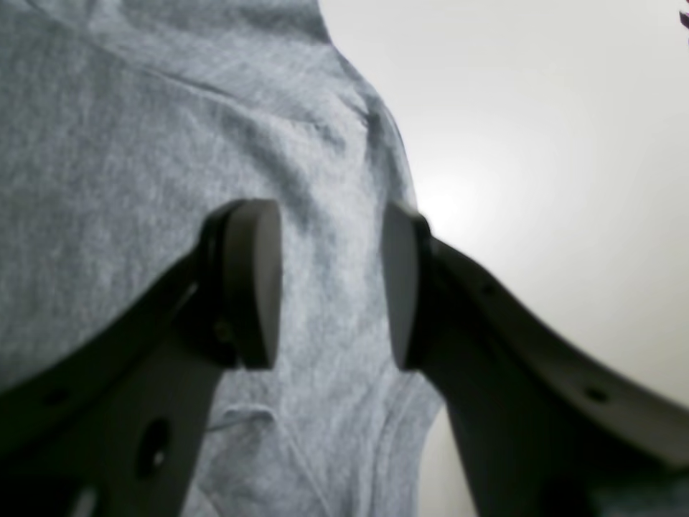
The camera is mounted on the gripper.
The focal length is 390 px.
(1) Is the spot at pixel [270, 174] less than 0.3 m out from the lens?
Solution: Yep.
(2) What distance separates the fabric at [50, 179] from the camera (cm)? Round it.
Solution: It's 17 cm away.
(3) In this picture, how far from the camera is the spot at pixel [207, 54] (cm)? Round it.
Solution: Close to 21 cm.
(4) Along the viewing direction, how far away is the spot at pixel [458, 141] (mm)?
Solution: Roughly 281 mm from the viewpoint.
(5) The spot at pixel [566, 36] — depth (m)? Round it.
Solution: I'd say 0.37 m.
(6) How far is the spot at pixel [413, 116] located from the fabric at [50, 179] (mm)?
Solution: Somewhere around 211 mm.
